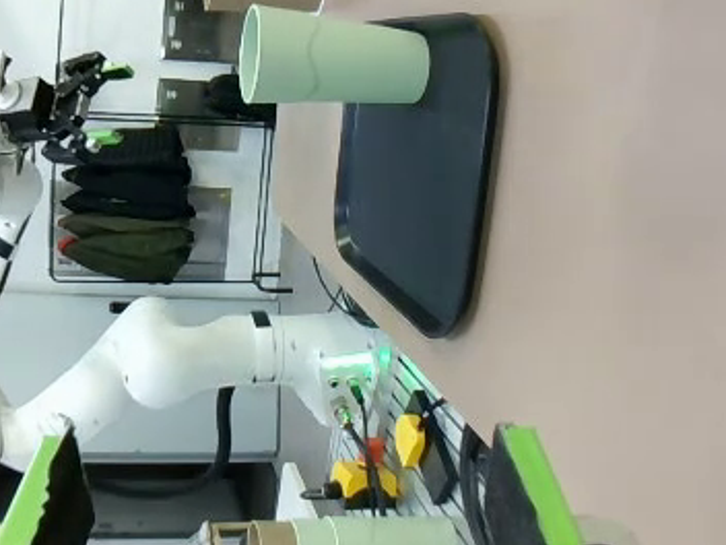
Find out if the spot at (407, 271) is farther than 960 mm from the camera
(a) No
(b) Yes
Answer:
(a) No
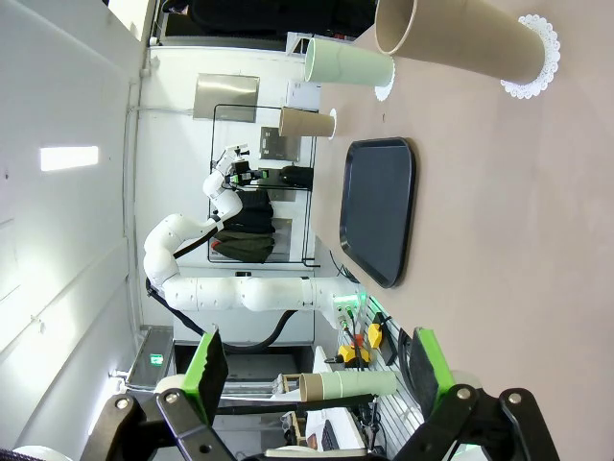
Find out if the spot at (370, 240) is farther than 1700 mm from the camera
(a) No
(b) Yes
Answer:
(a) No
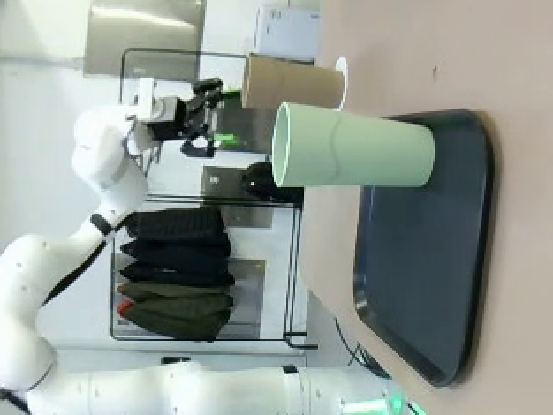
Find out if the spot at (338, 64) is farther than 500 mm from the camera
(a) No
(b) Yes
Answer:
(b) Yes
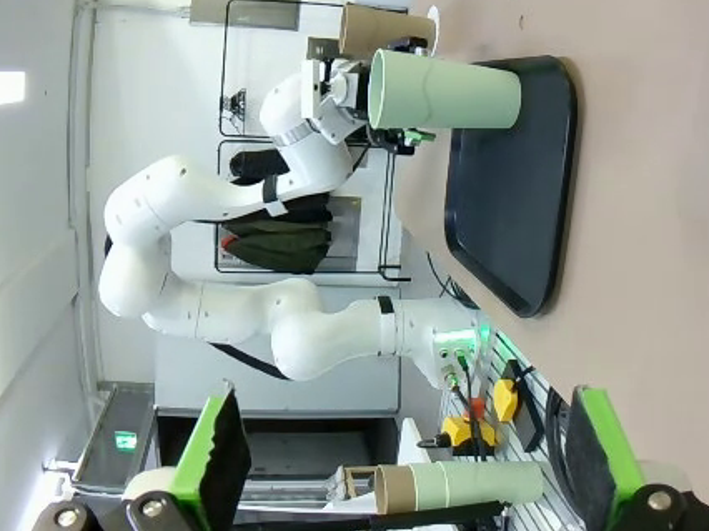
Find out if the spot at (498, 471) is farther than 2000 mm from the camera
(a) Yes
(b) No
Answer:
(b) No
